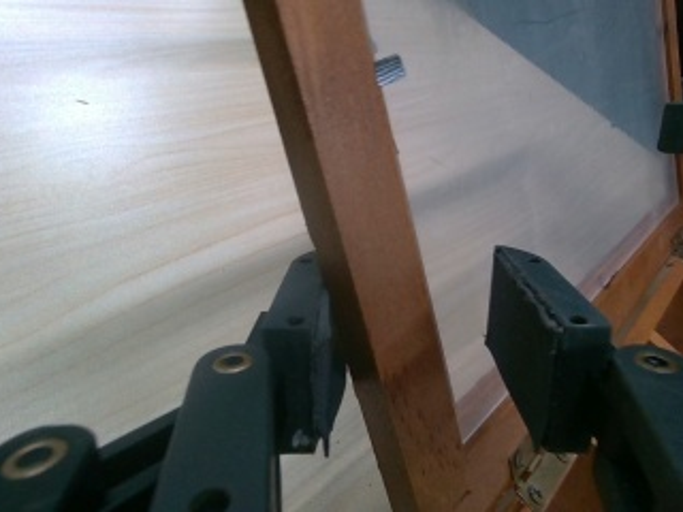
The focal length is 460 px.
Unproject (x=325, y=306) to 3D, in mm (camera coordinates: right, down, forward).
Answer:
(-3, 8, 78)

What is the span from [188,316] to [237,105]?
0.467 feet

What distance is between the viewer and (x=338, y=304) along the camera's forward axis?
3.08 inches

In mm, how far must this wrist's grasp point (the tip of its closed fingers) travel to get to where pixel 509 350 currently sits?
33

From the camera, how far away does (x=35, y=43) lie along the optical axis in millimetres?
239

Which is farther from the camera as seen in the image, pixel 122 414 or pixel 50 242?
pixel 50 242

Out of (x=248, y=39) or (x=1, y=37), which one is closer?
(x=1, y=37)

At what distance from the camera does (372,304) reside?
0.075 m

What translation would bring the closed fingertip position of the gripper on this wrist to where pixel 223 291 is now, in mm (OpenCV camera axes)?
(-62, 6, 68)

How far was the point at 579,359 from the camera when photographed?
66 millimetres

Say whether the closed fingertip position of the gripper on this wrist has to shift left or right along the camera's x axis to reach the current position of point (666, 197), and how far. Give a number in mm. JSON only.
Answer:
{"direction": "right", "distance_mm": 155}

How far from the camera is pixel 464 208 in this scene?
114 millimetres

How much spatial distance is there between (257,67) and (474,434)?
0.268 meters

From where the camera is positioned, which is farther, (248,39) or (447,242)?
(248,39)

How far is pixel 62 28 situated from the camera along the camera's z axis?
0.254 metres

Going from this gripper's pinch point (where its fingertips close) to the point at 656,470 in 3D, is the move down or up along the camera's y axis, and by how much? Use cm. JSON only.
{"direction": "down", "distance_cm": 1.6}

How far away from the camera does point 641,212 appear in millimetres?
213

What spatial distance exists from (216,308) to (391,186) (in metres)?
0.117

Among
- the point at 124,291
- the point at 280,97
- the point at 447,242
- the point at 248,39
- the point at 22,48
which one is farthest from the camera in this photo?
the point at 248,39

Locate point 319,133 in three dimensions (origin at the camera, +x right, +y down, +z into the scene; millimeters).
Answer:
(-3, -18, 67)

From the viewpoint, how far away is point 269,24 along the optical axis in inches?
2.60

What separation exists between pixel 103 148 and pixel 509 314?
192 mm

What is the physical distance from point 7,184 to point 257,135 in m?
0.114

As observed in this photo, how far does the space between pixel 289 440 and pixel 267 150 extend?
194mm

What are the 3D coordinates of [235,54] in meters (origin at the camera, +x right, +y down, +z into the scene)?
(-0.067, -0.129, 0.300)

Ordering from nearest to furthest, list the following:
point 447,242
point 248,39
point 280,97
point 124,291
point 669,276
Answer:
point 280,97 → point 447,242 → point 124,291 → point 669,276 → point 248,39

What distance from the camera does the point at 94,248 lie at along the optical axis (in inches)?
6.86
